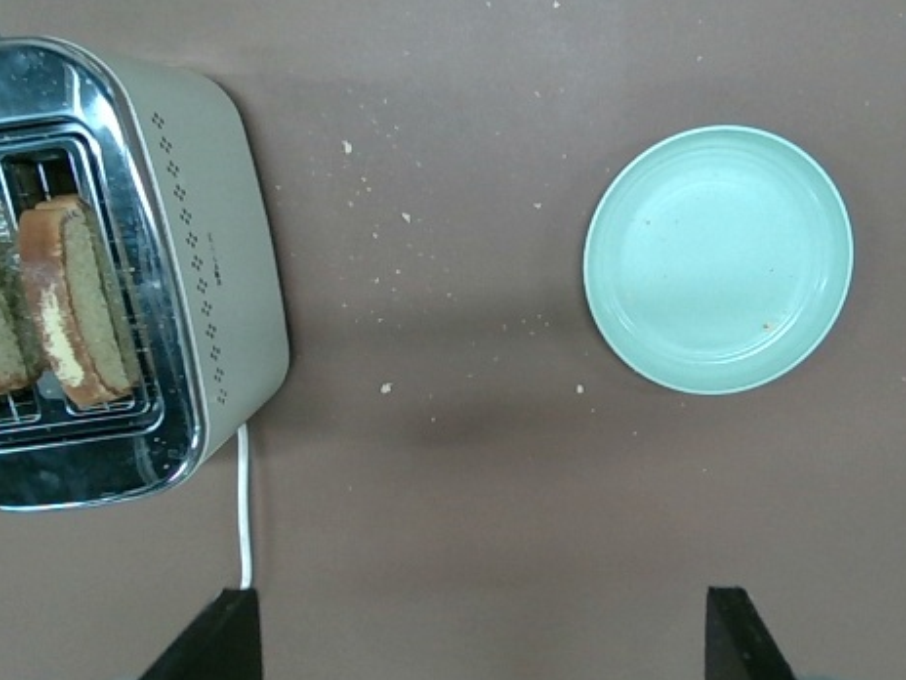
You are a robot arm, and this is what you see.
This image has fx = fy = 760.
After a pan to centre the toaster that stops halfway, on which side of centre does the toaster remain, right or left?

Left

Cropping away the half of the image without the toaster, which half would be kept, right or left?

Left

